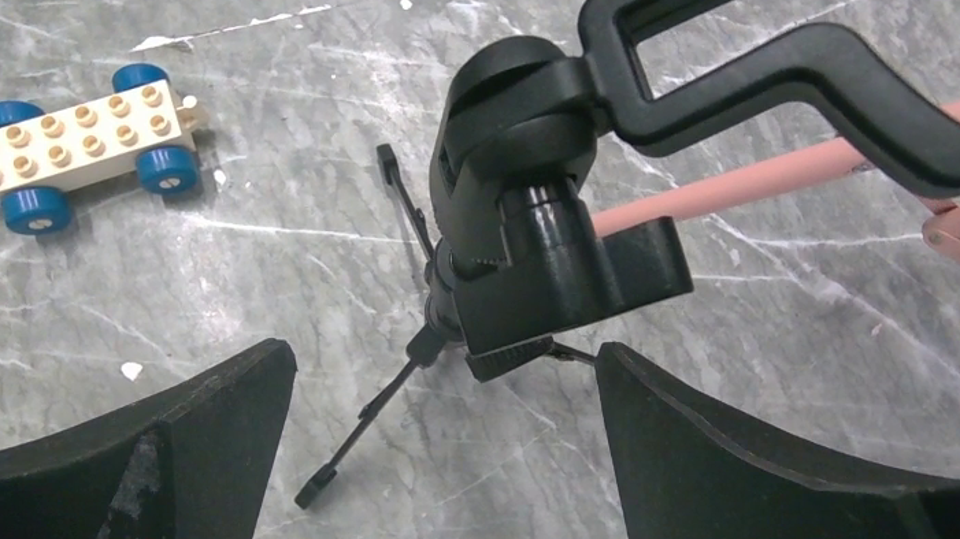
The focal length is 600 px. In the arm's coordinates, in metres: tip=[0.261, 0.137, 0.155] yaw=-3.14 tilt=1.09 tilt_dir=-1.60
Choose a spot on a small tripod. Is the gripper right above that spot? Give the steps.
Small tripod: pixel (437, 337)
Spot straight below the gripper: (439, 357)
Error right in the image ≈ 0.000 m
Error up in the image ≈ 0.013 m
Image right, in the arm's axes = (cos(yaw), sin(yaw)) = (cos(-3.14), sin(-3.14)) = (-1.000, -0.002)
Image up, in the arm's axes = (-sin(yaw), cos(yaw)) = (0.002, -1.000)
Move = error right · image right + error up · image up = 0.000 · (-1.000, -0.002) + 0.013 · (0.002, -1.000) = (0.000, -0.013) m
New position = tip + move = (0.261, 0.137) + (0.000, -0.013) = (0.261, 0.124) m
Length of the move = √(0.000² + (-0.013)²) = 0.013 m
Lined up (within 0.02 m)? 0.013 < 0.02, so yes
